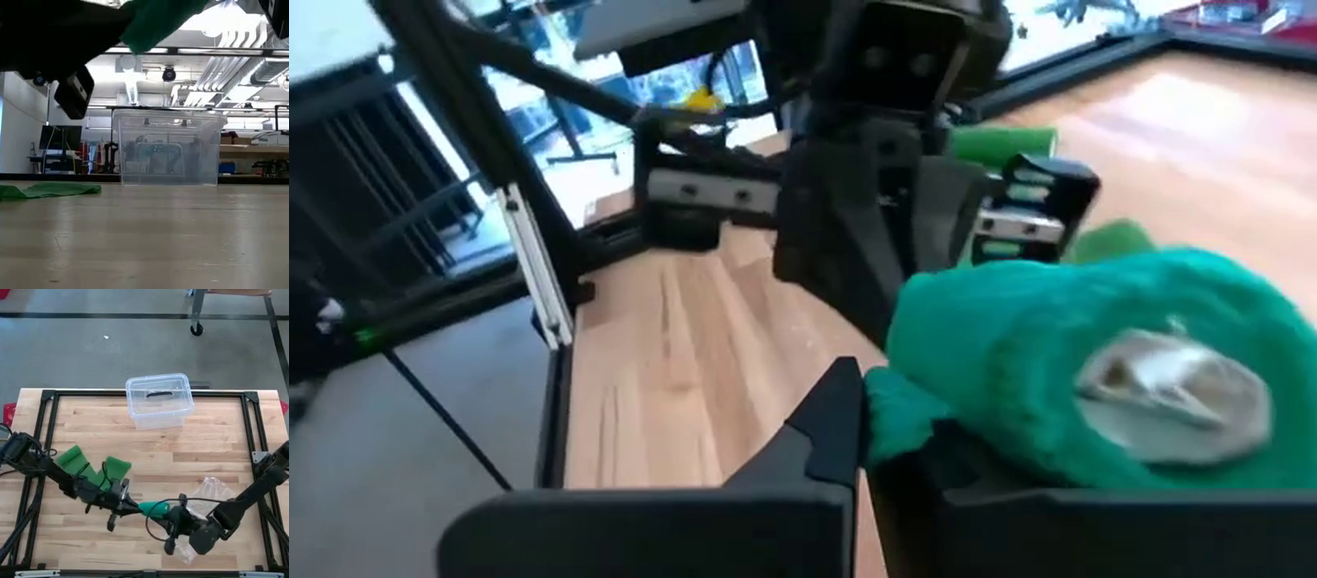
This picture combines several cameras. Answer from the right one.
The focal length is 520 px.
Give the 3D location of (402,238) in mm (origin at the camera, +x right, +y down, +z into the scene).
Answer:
(-1759, -221, 2200)

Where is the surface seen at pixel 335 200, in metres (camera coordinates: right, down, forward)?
(-1.822, -0.343, 1.957)

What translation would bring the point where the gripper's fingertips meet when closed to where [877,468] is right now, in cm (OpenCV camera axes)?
(0.0, 1.0, -2.5)

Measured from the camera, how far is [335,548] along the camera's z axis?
4.174 ft

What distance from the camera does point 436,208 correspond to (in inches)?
94.12

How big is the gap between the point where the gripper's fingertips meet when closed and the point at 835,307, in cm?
7.2

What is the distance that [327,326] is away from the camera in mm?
483

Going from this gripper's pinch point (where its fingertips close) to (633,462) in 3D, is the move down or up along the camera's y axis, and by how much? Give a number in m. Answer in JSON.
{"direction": "down", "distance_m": 0.089}

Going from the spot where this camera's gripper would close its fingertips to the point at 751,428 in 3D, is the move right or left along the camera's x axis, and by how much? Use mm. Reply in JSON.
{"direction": "left", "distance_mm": 49}

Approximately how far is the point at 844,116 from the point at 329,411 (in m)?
2.302

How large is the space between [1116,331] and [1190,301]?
1.1cm

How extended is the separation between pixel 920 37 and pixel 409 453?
1.857 metres

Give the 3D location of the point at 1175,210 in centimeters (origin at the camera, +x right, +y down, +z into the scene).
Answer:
(28.0, -6.2, 39.9)

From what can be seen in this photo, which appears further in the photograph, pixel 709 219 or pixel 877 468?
pixel 709 219

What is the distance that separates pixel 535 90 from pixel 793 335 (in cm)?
37.3

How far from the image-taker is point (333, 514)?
4.469 feet

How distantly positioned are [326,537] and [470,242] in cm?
158.9

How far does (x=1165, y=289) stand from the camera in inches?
2.77

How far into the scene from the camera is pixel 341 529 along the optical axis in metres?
1.316

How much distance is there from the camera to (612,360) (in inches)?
16.07

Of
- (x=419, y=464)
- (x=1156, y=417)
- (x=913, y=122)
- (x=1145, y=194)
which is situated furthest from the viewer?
(x=419, y=464)

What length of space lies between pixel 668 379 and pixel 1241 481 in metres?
0.351

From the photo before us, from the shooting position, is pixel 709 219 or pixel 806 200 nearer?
pixel 806 200

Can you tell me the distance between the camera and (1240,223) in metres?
0.371

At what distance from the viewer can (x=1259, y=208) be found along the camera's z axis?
379mm

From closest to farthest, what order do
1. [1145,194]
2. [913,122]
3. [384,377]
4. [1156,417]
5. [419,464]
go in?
[1156,417]
[913,122]
[1145,194]
[419,464]
[384,377]

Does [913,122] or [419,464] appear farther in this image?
[419,464]
